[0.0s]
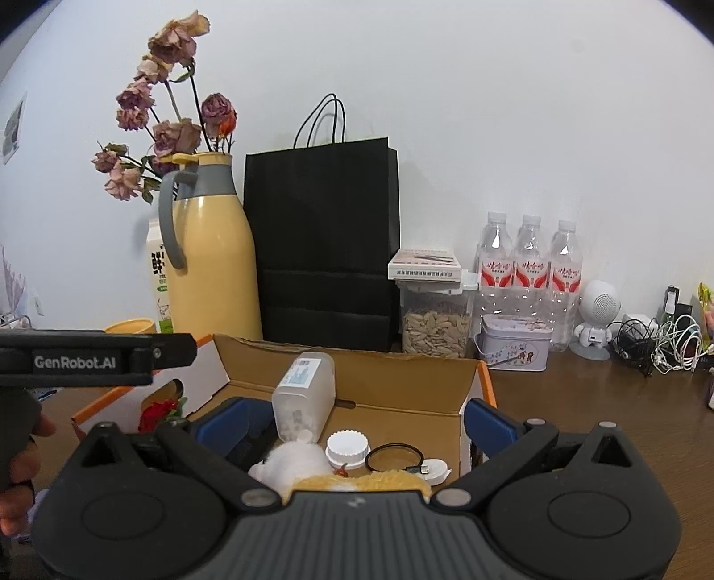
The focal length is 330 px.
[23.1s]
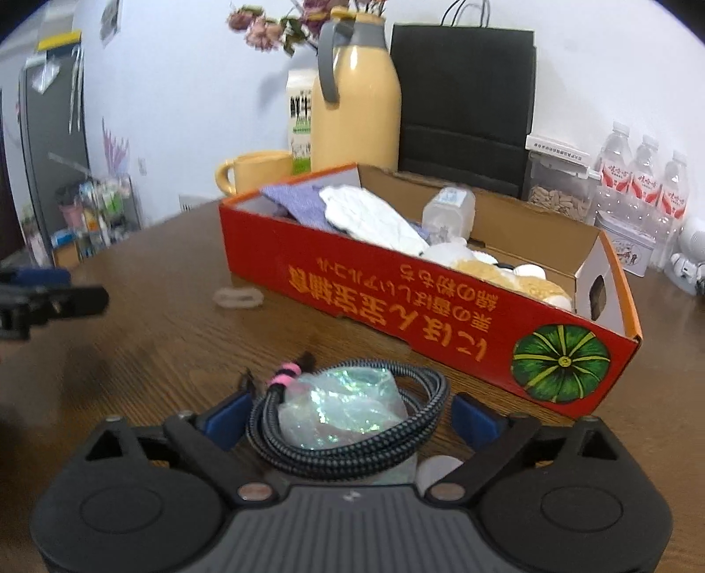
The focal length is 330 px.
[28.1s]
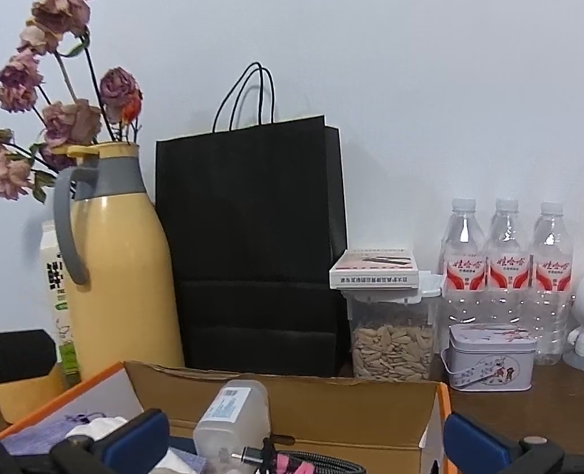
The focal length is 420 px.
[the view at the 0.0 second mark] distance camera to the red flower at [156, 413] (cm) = 25.5
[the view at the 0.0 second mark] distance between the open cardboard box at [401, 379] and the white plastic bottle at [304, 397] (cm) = 11.1
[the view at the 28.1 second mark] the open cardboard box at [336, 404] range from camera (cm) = 34.6
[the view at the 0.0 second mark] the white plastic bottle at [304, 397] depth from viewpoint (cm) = 28.3
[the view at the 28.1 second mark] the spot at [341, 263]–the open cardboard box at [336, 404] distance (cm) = 19.0
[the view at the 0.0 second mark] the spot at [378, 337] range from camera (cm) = 50.0
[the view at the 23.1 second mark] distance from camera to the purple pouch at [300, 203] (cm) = 27.1
